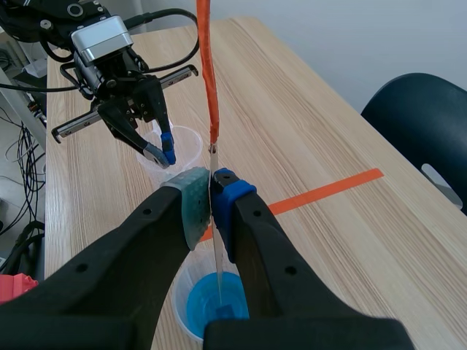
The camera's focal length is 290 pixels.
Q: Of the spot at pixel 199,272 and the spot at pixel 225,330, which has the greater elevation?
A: spot at pixel 225,330
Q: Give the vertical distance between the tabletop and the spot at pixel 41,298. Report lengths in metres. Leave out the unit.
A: 0.323
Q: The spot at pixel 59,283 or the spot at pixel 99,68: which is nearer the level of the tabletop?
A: spot at pixel 99,68
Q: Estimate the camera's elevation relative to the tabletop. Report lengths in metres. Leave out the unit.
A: 0.382
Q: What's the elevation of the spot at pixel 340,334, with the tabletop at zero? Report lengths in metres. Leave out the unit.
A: 0.333
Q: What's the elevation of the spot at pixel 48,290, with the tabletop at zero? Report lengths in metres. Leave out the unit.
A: 0.322
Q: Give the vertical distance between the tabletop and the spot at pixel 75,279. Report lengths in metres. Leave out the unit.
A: 0.320
